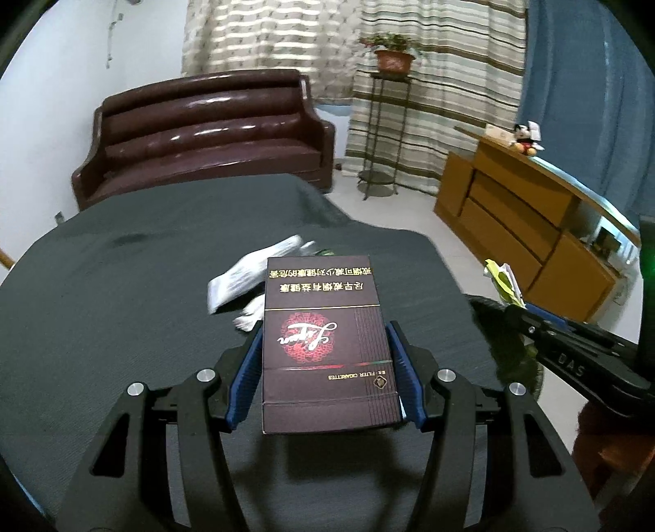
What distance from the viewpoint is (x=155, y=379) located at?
14.5 centimetres

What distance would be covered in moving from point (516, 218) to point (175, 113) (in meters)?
2.341

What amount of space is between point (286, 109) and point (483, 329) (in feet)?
7.046

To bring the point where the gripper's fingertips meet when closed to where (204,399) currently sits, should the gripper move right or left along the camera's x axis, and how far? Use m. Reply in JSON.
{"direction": "left", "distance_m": 0.037}

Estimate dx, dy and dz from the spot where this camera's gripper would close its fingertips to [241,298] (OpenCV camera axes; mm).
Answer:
(-80, -4, 90)

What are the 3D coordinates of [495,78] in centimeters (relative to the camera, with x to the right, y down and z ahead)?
(122.3, -136.6, 116.9)

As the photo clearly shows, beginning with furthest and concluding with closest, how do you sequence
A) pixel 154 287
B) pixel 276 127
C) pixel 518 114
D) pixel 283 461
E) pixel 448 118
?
pixel 276 127, pixel 448 118, pixel 518 114, pixel 154 287, pixel 283 461

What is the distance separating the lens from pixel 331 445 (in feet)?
0.424

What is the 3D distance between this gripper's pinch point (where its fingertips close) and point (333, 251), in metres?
0.161

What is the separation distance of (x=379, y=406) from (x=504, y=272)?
16.7 cm

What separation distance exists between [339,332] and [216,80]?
2.189 meters

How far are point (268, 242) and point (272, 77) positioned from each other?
2.027 m

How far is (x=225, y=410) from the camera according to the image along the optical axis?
0.060 m

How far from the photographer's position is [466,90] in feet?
4.360

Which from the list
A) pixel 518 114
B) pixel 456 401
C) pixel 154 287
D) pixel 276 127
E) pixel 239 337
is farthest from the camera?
pixel 276 127

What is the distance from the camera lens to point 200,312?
7.98 inches

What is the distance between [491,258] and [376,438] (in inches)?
53.52

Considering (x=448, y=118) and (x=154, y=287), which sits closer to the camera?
(x=154, y=287)

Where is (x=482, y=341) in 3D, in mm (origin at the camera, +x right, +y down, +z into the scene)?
(141, 71, 194)

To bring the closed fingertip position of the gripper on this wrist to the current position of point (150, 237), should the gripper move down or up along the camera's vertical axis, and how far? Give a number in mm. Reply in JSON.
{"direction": "up", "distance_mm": 70}

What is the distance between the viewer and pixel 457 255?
4.418 feet

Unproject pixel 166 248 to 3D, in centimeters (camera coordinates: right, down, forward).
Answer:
(-20.3, -1.9, 26.7)

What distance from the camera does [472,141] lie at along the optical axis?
1.514m

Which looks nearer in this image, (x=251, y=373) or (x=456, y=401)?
(x=456, y=401)

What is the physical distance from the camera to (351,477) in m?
0.112

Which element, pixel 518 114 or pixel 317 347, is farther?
pixel 518 114

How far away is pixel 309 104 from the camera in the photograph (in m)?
1.763
